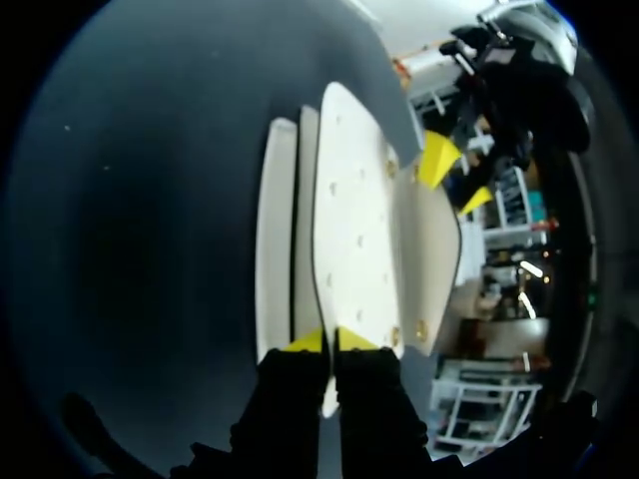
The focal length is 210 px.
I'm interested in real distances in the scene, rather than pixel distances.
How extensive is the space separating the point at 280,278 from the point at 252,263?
0.022 metres

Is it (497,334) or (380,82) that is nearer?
(380,82)

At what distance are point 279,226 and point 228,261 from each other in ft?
0.144

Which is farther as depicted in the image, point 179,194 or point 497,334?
point 497,334

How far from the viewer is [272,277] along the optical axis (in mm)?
137

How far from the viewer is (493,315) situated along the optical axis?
2.855 m

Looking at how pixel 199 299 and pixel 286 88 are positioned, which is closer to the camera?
pixel 199 299

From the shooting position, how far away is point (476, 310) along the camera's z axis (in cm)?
310.6

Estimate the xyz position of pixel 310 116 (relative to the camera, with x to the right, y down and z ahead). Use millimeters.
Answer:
(-18, -125, 172)

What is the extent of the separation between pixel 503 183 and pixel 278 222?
2841 mm

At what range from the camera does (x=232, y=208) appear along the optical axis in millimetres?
124

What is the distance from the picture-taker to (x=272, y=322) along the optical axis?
13.3 centimetres

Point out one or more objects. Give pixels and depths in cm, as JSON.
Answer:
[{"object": "bag", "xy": [349, 231], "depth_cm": 12.9}]

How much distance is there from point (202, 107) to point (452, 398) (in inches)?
153.25

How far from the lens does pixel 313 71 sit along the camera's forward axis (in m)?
0.194

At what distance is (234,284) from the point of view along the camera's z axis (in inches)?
4.75

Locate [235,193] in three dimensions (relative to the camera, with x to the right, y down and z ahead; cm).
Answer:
(-6.2, -3.6, 12.6)

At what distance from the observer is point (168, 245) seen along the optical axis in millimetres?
93
